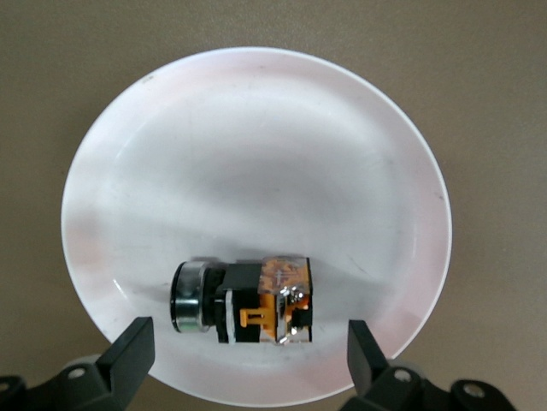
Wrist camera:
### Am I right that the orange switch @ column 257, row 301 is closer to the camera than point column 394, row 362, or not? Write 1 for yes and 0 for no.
1

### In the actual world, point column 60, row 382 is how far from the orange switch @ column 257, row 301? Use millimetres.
75

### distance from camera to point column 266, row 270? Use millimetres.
162

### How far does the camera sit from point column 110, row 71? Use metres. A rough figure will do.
0.15

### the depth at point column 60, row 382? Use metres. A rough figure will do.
0.10

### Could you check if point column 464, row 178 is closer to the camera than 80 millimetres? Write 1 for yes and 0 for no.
0

